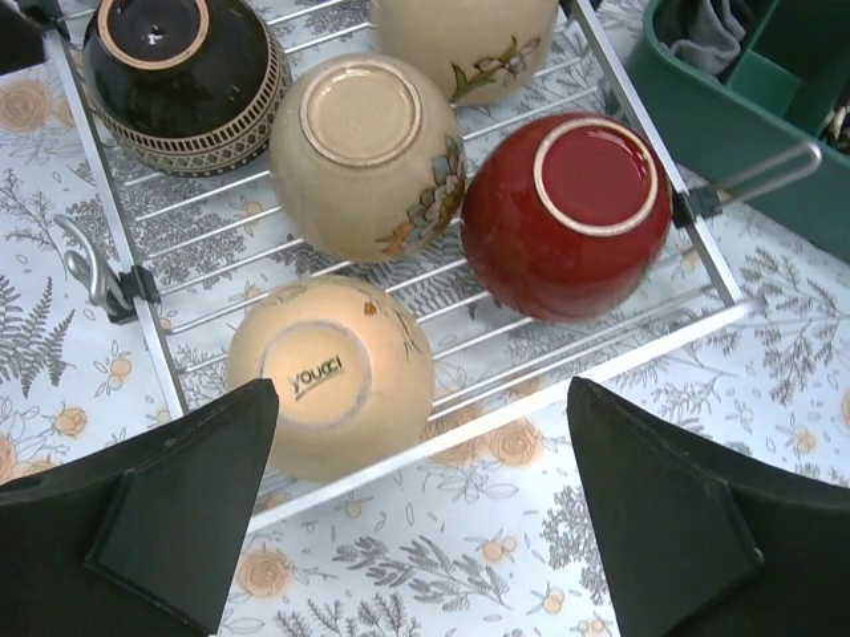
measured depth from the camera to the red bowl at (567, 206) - 24 centimeters
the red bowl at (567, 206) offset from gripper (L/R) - right 7 centimeters
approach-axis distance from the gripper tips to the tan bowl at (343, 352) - 6 centimeters
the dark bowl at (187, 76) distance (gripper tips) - 21 centimeters
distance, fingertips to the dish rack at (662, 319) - 25 centimeters
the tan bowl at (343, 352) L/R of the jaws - left
